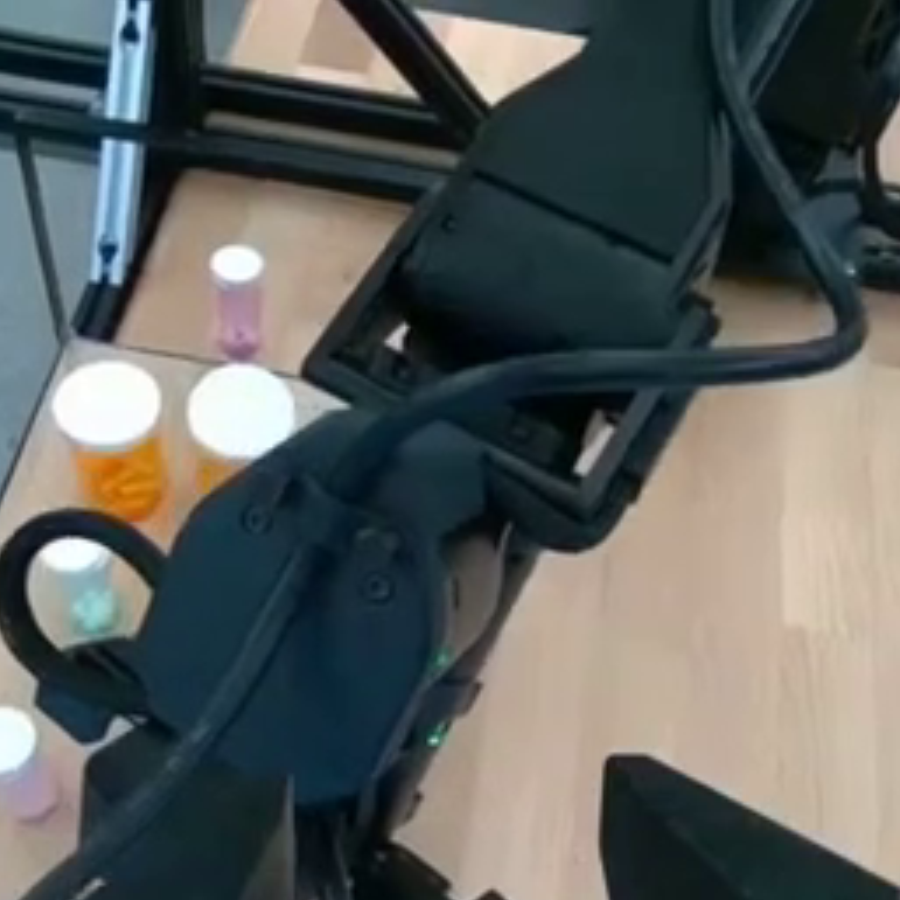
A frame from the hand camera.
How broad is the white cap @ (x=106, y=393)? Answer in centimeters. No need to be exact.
approx. 4 centimetres

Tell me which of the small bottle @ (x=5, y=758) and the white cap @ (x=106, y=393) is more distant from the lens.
the white cap

